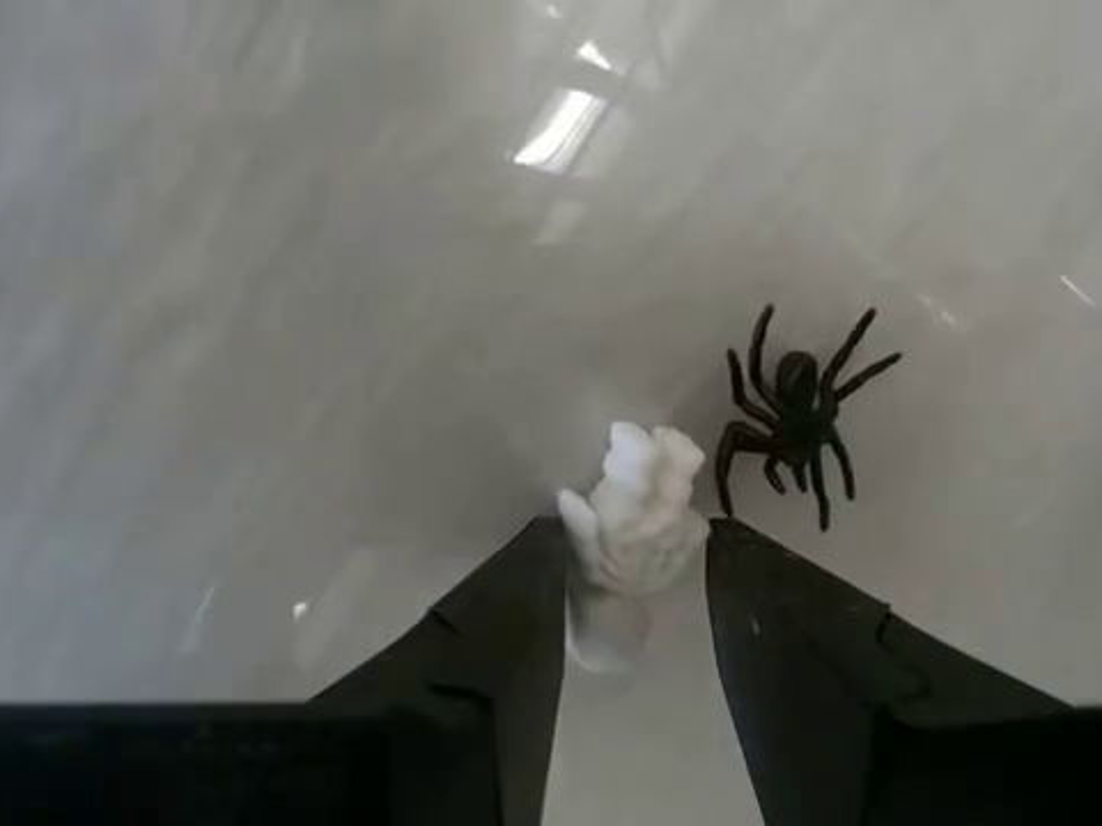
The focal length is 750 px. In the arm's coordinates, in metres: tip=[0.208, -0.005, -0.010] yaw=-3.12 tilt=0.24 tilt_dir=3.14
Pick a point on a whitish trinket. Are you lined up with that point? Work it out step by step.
Whitish trinket: at (632, 517)
Going straight down, the gripper lands at: (637, 549)
Error right in the image: about -0.003 m
Error up in the image: about 0.008 m
Image right, in the arm's axes = (cos(yaw), sin(yaw)) = (cos(-3.12), sin(-3.12)) = (-1.000, -0.022)
Image up, in the arm's axes = (-sin(yaw), cos(yaw)) = (0.022, -1.000)
Move = error right * image right + error up * image up = -0.003 * (-1.000, -0.022) + 0.008 * (0.022, -1.000) = (0.003, -0.008) m
Goal = tip + move = (0.208, -0.005) + (0.003, -0.008) = (0.211, -0.013) m
Length of the move = sqrt(0.003^2 + (-0.008)^2) = 0.009 m
Lined up (within 0.02 m)? 0.009 < 0.02, so yes
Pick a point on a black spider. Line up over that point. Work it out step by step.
Black spider: at (800, 409)
Going straight down, the gripper lands at: (637, 549)
Error right in the image: about 0.023 m
Error up in the image: about 0.019 m
Image right, in the arm's axes = (cos(yaw), sin(yaw)) = (cos(-3.12), sin(-3.12)) = (-1.000, -0.022)
Image up, in the arm's axes = (-sin(yaw), cos(yaw)) = (0.022, -1.000)
Move = error right * image right + error up * image up = 0.023 * (-1.000, -0.022) + 0.019 * (0.022, -1.000) = (-0.023, -0.020) m
Goal = tip + move = (0.208, -0.005) + (-0.023, -0.020) = (0.185, -0.025) m
Length of the move = sqrt((-0.023)^2 + (-0.020)^2) = 0.030 m
Lined up before the move (within 0.02 m)? 0.030 >= 0.02, so no
